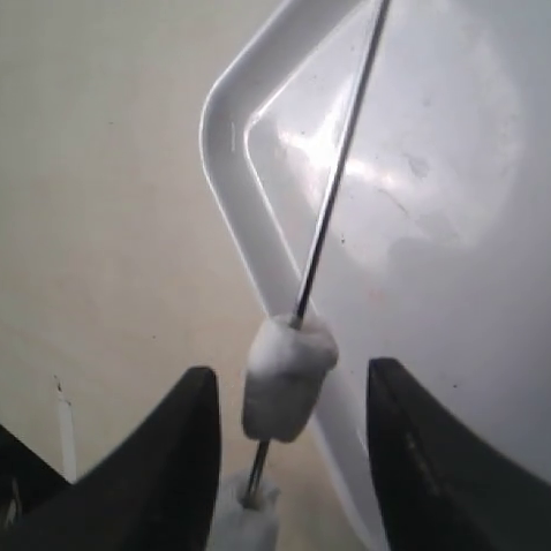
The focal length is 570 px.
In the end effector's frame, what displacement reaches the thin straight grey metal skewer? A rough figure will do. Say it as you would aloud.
twenty-four millimetres right, sixty-one millimetres up and ninety millimetres forward
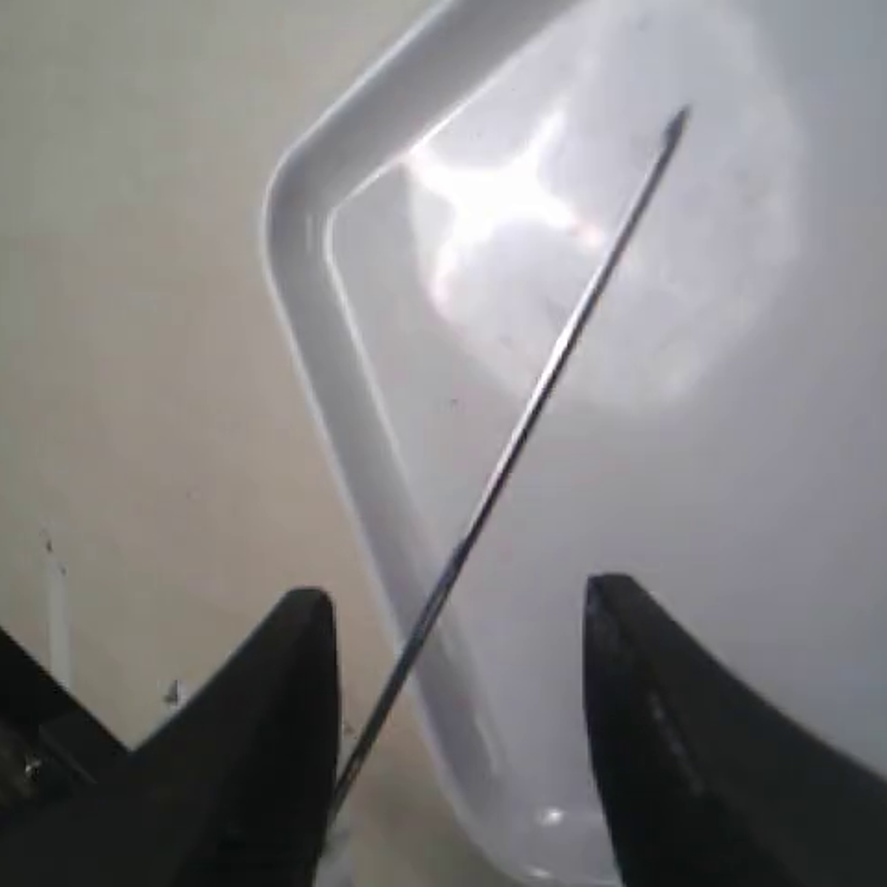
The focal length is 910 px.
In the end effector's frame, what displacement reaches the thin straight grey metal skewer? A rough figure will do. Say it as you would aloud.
forty-one millimetres right, sixty-two millimetres up and seventy-eight millimetres forward
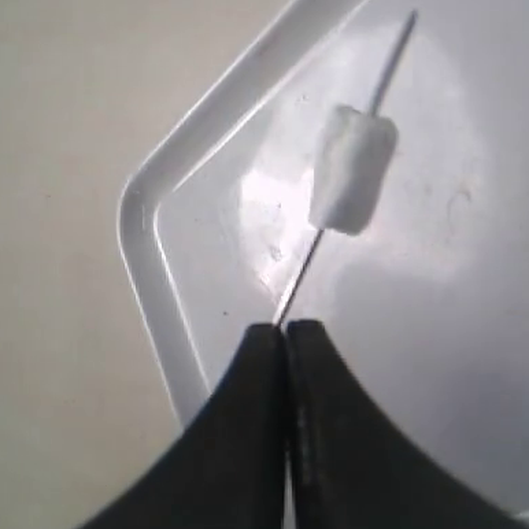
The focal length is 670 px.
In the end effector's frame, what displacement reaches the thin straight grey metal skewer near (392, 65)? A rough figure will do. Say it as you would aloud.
thirty-seven millimetres right, thirty-five millimetres up and one hundred twenty-three millimetres forward
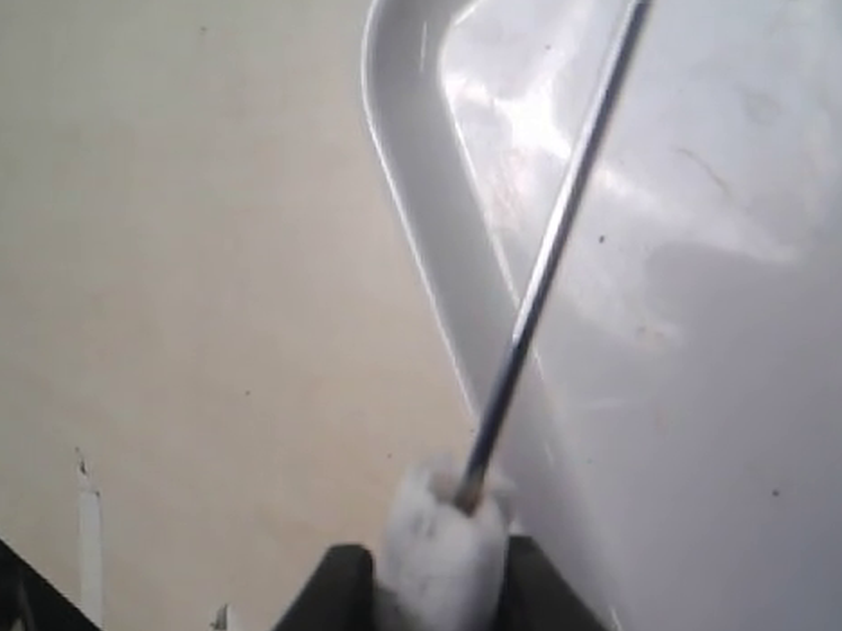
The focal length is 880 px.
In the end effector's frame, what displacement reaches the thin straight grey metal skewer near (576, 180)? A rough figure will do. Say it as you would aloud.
thirty-one millimetres right, forty-six millimetres up and eighty-seven millimetres forward
